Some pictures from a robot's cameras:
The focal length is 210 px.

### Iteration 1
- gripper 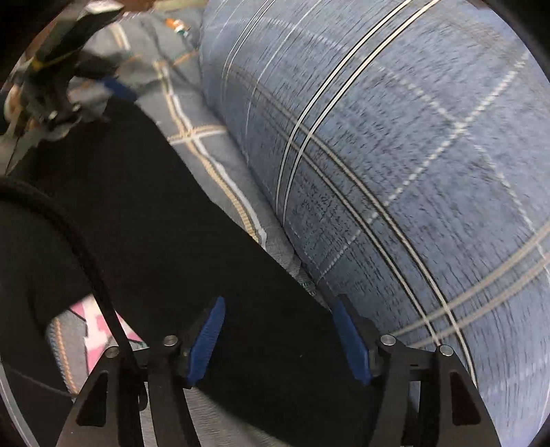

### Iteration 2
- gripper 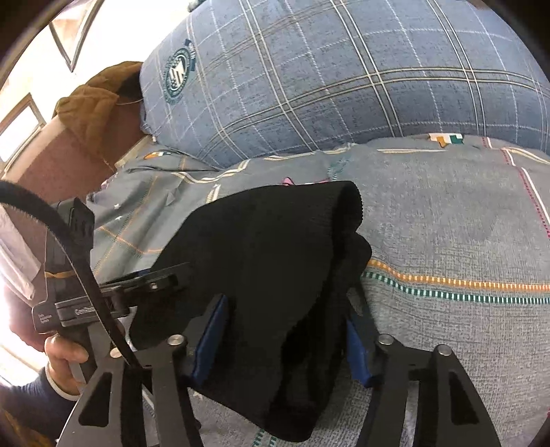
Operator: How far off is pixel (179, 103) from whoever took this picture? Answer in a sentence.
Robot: The depth is 0.397 metres.
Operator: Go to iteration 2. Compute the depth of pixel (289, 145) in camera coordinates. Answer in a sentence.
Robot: Its depth is about 0.367 metres.
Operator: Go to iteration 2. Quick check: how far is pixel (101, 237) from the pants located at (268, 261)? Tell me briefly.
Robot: Approximately 0.437 metres.
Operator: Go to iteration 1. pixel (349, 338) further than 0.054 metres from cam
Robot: yes
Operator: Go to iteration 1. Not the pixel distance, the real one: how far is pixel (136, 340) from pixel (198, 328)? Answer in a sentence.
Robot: They're about 0.093 metres apart.
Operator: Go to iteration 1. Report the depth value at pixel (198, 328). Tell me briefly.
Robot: Roughly 0.091 metres.
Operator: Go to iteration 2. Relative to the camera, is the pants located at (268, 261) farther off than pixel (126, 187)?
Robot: no
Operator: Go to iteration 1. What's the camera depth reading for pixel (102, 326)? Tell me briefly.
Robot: Close to 0.113 metres.
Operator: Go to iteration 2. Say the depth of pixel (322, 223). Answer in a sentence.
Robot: It's 0.095 metres away.
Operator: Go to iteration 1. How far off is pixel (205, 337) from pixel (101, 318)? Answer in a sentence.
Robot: They're about 0.106 metres apart.
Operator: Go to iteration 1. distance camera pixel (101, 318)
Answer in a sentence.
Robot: The depth is 0.115 metres.
